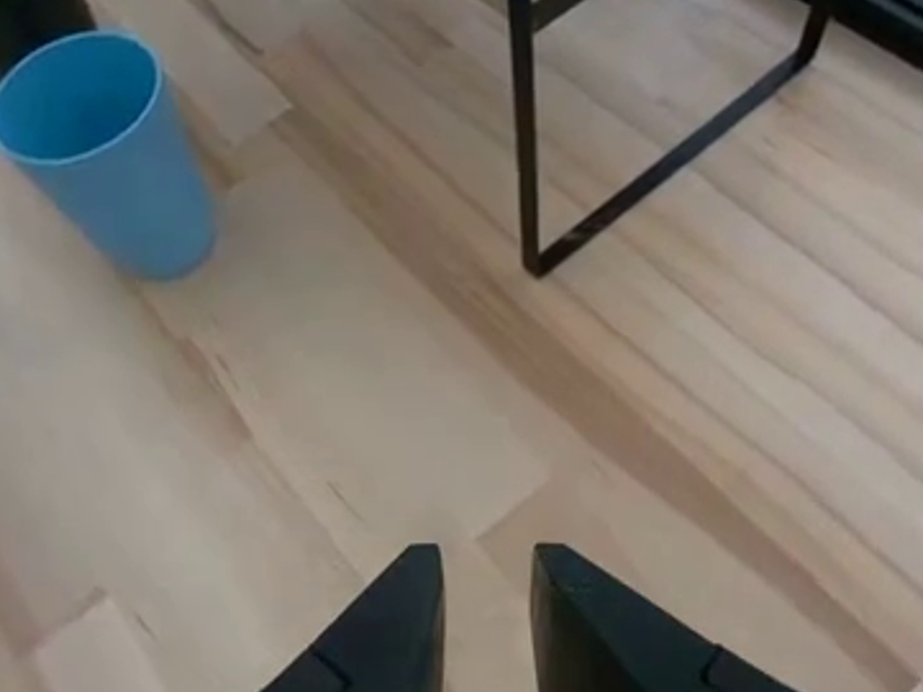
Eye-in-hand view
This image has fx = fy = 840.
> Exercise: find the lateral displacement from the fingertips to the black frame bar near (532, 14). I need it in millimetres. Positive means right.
+26
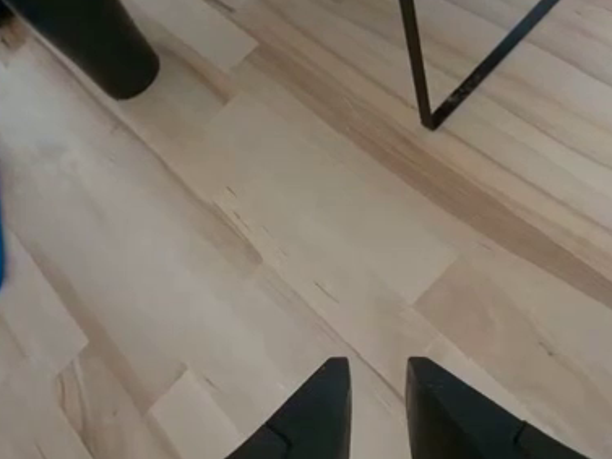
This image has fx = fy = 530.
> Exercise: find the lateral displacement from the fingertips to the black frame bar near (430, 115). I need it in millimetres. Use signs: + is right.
+59
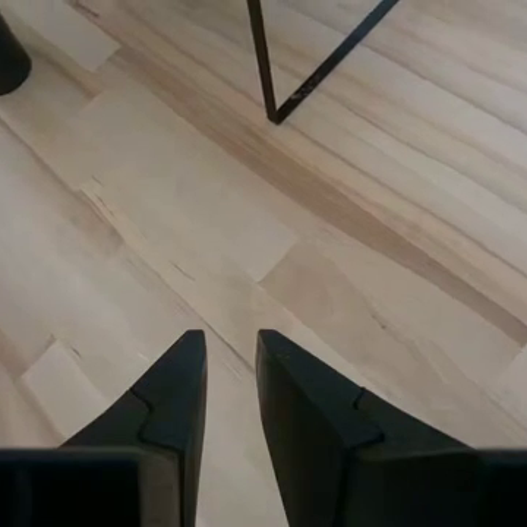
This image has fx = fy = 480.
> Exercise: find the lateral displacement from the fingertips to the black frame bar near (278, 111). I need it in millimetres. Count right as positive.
+59
